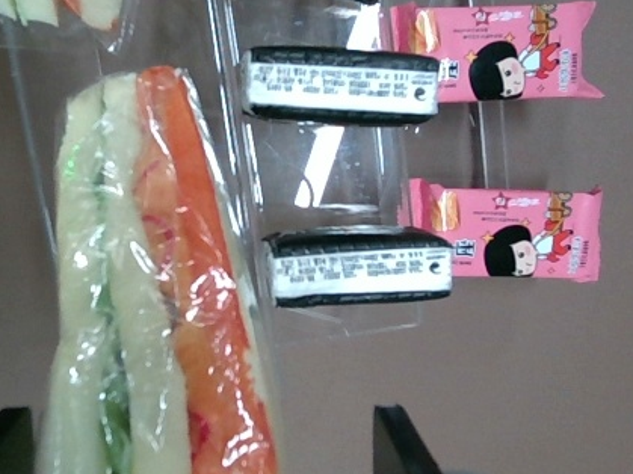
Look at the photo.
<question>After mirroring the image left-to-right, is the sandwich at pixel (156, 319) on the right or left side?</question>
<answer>right</answer>
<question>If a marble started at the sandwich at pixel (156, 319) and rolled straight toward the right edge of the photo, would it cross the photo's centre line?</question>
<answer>yes</answer>
